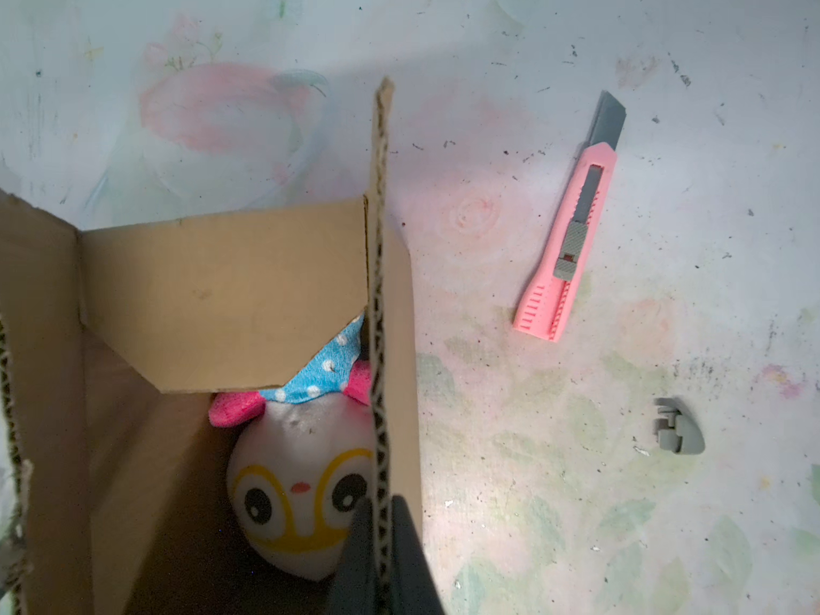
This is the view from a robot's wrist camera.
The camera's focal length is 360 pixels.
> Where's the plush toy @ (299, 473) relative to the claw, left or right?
left
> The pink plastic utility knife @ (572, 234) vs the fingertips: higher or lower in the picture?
higher
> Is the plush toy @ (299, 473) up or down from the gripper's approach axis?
down
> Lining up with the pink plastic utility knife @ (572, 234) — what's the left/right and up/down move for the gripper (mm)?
right by 148 and up by 14
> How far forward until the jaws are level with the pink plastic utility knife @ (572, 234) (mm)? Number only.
199
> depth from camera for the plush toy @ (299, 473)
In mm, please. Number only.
215
